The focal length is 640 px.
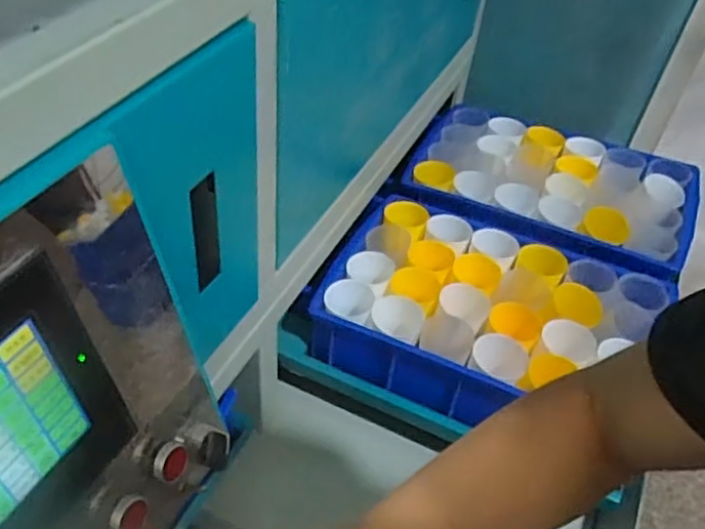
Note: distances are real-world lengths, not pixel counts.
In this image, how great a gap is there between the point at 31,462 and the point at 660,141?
4.788 ft

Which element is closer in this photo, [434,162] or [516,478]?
[516,478]

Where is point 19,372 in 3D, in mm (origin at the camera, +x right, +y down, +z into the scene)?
(-167, 54, 304)

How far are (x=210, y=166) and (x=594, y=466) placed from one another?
1.074 ft

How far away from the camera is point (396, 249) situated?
33.81 inches

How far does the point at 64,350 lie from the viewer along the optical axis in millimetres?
329

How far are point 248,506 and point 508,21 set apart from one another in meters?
1.126

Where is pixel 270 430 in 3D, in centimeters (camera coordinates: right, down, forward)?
(-10.7, 21.4, 81.0)

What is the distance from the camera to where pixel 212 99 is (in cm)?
45.0

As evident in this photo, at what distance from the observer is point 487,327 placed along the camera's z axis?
0.789 m

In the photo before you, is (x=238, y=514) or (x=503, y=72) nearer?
(x=238, y=514)

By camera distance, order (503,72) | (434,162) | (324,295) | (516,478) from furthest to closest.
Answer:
1. (503,72)
2. (434,162)
3. (324,295)
4. (516,478)

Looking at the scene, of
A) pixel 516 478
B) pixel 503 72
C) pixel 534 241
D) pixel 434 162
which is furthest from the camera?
pixel 503 72

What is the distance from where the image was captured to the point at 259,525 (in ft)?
2.340

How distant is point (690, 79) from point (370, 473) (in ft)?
3.539

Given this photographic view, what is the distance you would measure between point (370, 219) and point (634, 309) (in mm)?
354

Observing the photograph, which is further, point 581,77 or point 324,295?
point 581,77

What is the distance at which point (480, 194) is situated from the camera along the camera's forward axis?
952mm

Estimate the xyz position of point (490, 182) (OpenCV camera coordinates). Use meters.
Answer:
(0.201, -0.119, 0.966)

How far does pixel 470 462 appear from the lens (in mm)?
371

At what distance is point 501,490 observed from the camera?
36.5 cm

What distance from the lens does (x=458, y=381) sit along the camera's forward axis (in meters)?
0.741

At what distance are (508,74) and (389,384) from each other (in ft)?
3.168
